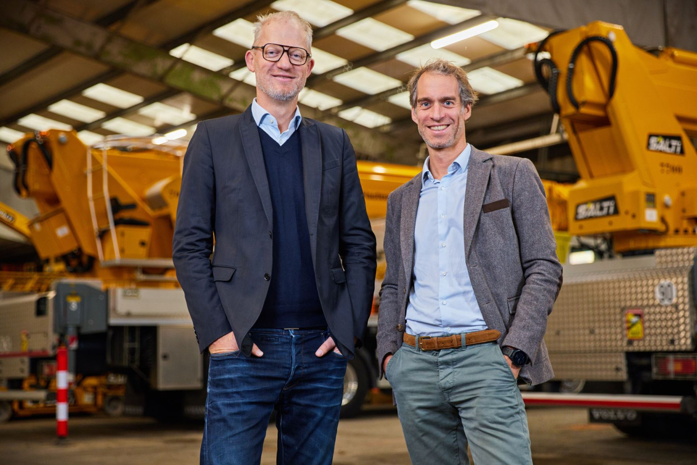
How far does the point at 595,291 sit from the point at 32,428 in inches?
295

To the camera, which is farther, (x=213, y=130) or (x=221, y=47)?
(x=221, y=47)

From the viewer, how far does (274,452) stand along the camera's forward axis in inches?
258

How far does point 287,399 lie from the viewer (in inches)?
98.5

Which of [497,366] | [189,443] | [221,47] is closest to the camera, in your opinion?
[497,366]

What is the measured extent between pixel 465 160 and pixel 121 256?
681 centimetres

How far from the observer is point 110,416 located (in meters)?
12.1

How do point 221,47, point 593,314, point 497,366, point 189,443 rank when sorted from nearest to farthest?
point 497,366, point 593,314, point 189,443, point 221,47

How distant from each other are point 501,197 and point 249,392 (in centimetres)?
102

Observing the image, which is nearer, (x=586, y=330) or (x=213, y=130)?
(x=213, y=130)

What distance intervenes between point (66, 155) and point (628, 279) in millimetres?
6588

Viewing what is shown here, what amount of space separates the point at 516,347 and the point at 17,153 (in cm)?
823

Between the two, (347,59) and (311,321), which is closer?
(311,321)

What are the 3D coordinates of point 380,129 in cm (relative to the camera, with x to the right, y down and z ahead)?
(82, -265, 1942)

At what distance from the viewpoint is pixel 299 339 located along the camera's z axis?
2418 millimetres

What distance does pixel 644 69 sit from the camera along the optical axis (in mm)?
5918

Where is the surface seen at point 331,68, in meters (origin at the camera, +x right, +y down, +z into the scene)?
(-0.37, -3.62, 16.62)

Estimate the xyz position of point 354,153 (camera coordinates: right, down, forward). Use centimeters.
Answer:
(2, -29, 271)

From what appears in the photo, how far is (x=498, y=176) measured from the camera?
249cm

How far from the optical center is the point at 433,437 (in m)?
2.46

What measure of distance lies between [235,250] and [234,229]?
7 cm

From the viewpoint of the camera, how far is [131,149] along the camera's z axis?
31.3 ft

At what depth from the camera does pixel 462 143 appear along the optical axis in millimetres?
2582
